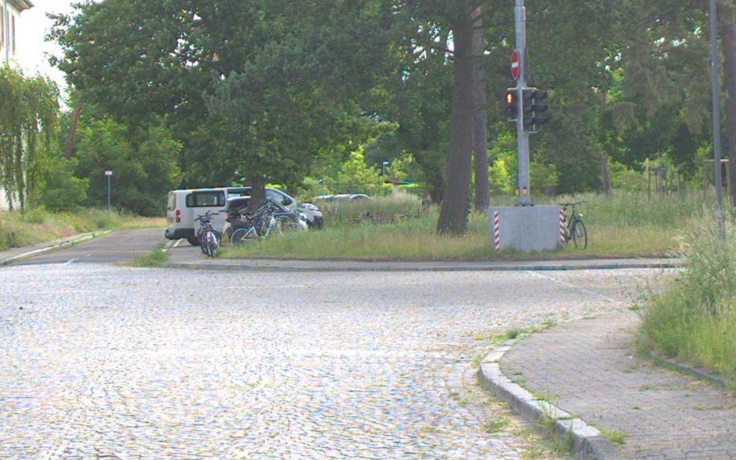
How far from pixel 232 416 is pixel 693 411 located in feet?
10.6

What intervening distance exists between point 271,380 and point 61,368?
2.68 meters

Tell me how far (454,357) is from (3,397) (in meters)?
5.60

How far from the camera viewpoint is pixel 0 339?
82.3 ft

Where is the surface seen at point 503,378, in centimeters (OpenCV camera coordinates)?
(107, 117, 1826)

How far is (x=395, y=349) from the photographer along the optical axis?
74.4ft

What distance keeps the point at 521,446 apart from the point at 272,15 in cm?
5081

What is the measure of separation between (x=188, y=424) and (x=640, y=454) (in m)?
3.69

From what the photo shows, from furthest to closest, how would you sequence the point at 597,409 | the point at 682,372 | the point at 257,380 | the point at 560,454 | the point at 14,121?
the point at 14,121
the point at 257,380
the point at 682,372
the point at 597,409
the point at 560,454

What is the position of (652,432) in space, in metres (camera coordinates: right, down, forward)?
(1.68, 1.18, 13.64)

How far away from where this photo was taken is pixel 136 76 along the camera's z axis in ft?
221

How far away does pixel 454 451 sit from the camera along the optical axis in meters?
13.8

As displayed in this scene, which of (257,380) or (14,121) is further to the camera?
(14,121)

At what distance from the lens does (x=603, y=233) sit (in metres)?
53.8

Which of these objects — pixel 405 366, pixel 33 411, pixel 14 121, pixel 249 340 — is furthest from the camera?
pixel 14 121

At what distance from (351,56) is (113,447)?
122 feet

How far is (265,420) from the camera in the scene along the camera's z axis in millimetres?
15758

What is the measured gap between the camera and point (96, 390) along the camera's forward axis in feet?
59.7

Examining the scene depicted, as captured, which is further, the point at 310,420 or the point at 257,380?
the point at 257,380

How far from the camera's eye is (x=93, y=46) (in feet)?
216

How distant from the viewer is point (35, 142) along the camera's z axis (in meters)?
77.8

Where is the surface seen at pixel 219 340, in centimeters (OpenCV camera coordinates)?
(-154, 114, 2388)

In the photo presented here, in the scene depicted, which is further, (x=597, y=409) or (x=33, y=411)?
(x=33, y=411)
